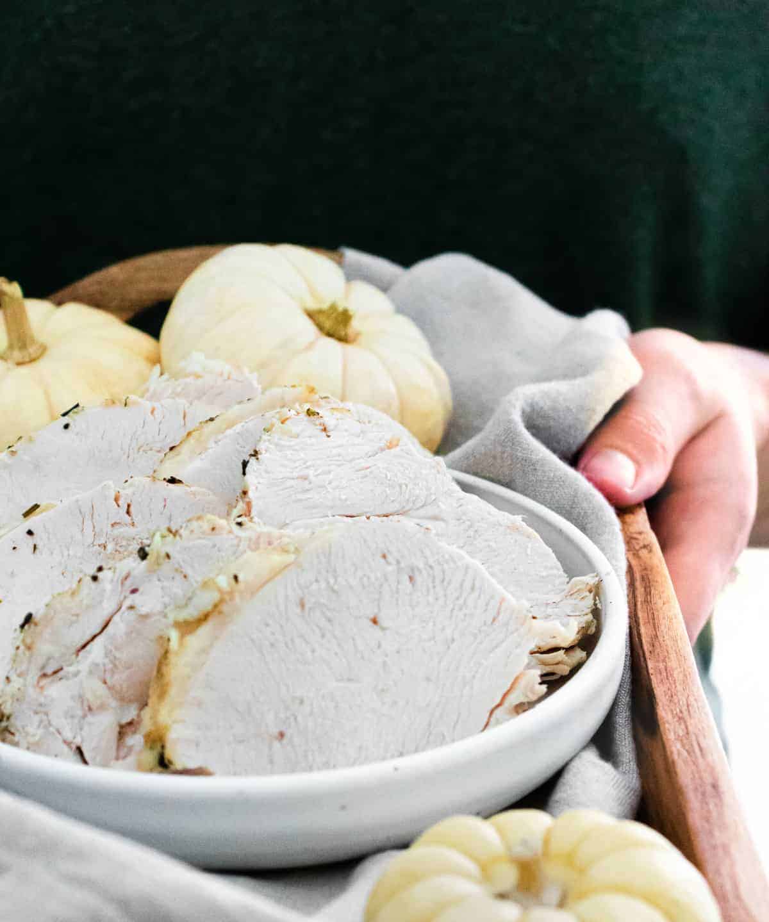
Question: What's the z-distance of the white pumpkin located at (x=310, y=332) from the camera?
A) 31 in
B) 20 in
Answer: B) 20 in

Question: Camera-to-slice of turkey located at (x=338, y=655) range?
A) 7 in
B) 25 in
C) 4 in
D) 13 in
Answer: D) 13 in

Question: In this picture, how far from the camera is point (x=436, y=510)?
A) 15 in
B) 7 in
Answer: A) 15 in

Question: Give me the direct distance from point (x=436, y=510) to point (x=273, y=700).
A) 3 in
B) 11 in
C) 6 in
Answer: A) 3 in

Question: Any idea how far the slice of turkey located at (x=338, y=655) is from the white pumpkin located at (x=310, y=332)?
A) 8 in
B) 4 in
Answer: A) 8 in

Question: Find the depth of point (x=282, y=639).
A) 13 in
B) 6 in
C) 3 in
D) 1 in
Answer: A) 13 in

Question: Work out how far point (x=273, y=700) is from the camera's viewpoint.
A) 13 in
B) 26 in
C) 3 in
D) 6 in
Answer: A) 13 in

